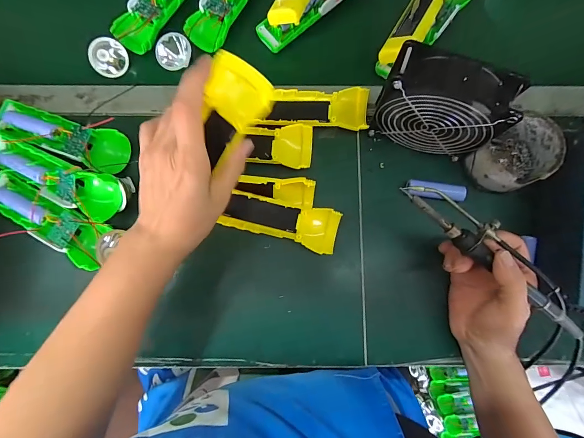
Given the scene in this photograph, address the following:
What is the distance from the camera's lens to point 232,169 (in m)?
0.28

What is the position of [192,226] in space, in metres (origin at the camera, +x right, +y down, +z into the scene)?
(-0.083, 0.006, 0.262)

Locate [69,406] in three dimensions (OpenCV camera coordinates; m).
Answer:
(-0.158, 0.133, 0.227)

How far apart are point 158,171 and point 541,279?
1.173 ft

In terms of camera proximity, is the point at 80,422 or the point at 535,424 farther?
the point at 535,424

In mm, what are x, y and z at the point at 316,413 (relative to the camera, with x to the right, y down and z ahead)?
(19, 147, 237)

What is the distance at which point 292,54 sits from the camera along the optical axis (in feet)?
1.57

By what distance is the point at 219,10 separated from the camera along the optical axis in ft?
1.31

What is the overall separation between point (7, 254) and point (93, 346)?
0.816 ft

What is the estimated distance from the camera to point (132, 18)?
40.5cm

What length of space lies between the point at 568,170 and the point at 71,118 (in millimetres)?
574

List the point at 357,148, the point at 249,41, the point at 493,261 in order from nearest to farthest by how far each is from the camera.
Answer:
the point at 493,261
the point at 357,148
the point at 249,41

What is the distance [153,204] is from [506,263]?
0.31 metres

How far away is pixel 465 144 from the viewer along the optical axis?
32.6 cm

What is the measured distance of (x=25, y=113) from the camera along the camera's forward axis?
0.37 metres

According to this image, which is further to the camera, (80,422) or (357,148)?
(357,148)

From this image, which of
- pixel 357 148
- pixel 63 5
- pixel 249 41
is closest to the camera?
pixel 357 148

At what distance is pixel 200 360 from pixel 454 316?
0.917 feet

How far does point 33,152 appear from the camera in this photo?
35.4 cm

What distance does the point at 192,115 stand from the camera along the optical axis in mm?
230

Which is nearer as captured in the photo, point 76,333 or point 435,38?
point 76,333

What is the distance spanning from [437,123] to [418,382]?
0.90 metres

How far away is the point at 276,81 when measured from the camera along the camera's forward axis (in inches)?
19.40
